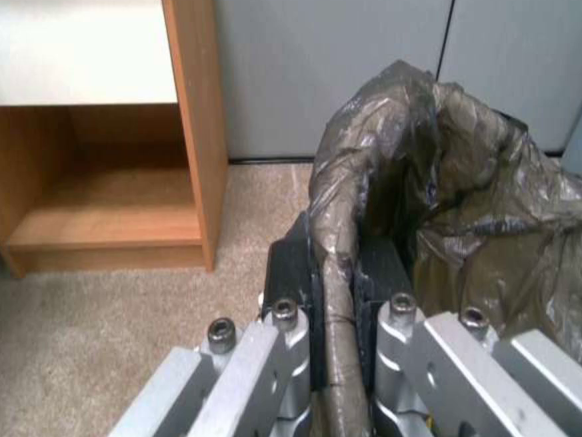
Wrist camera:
Is the point at <561, 79> nearer the camera than the point at <183, 72>, or is it the reverse? -> The point at <183, 72> is nearer the lens.
need distance the point at <561, 79> to the point at <147, 188> -> The distance is about 1044 millimetres.
Could you check which is nearer to the camera, the point at <37, 89> or the point at <152, 278>? -> I'd say the point at <37, 89>.
What is the distance between the camera and the point at <397, 7>? -> It's roughly 736 millimetres from the lens.
Estimate the distance between the camera and the point at <511, 72>. -> About 817 millimetres from the camera.
